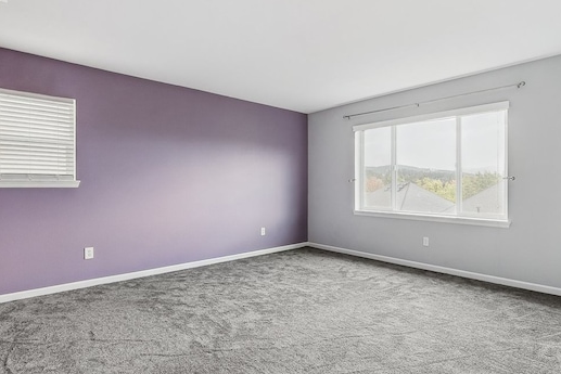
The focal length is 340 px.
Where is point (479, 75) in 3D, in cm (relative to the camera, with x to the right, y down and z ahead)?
(236, -133, 385)

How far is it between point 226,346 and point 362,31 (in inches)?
107

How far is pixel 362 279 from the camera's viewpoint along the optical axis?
13.2 ft

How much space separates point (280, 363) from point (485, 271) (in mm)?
2901

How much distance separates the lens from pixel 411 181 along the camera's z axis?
468 centimetres

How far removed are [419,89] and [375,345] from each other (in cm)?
342

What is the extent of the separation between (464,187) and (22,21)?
4.72m

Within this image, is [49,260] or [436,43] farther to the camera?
[49,260]

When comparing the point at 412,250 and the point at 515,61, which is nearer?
the point at 515,61

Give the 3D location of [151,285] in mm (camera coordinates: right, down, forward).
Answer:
(-1422, 1095, 3939)

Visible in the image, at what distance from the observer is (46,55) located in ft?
12.1

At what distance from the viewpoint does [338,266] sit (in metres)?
4.66

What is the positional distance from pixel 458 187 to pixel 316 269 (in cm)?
210

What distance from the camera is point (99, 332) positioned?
8.97 ft

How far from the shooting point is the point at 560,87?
10.5ft

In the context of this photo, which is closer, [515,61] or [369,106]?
[515,61]

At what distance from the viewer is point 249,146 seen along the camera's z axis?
539cm

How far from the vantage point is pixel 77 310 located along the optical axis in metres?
3.21

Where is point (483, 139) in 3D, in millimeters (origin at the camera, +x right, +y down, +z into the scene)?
(2429, -572, 3882)

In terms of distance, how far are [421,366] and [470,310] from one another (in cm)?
119

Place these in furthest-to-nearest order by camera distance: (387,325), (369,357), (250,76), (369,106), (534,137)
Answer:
(369,106) → (250,76) → (534,137) → (387,325) → (369,357)

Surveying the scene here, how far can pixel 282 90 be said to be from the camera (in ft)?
15.5

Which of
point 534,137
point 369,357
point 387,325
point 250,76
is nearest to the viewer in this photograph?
point 369,357
